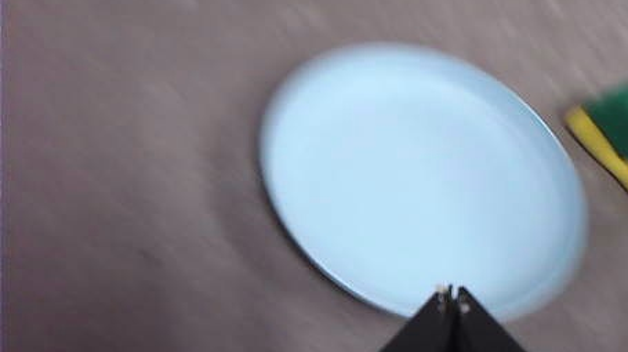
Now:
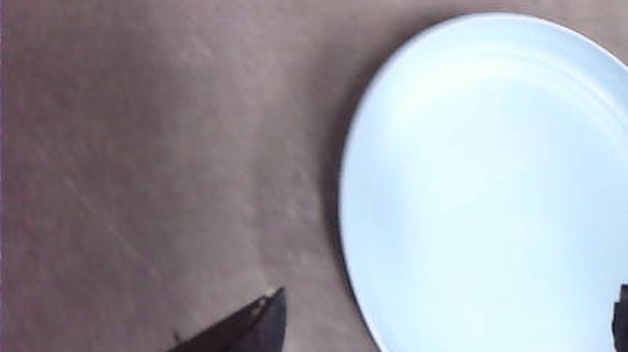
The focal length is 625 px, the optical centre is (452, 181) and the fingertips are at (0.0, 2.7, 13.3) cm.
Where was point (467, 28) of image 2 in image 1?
[356, 61]
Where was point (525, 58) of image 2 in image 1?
[409, 80]
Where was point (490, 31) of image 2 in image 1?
[377, 62]
